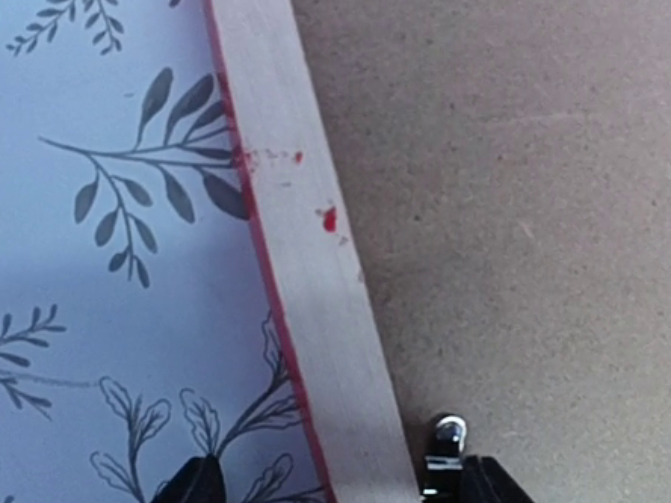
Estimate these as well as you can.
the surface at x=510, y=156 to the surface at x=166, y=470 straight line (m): 0.10
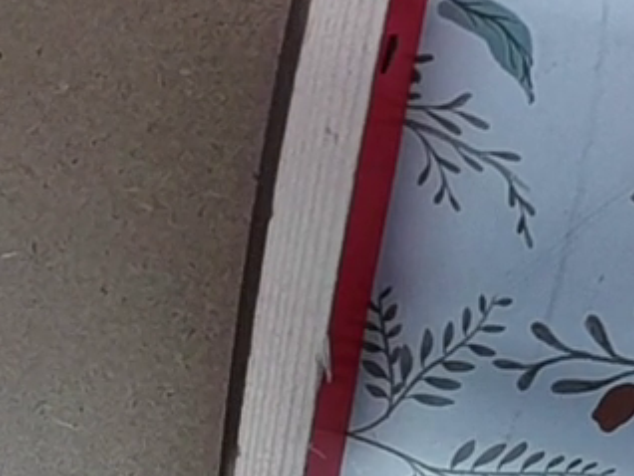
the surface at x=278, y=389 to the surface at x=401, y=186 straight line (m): 0.05
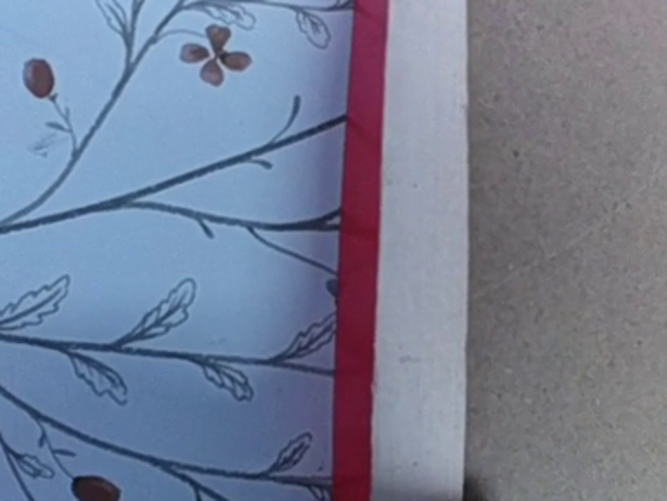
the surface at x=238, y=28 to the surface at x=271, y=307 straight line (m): 0.05
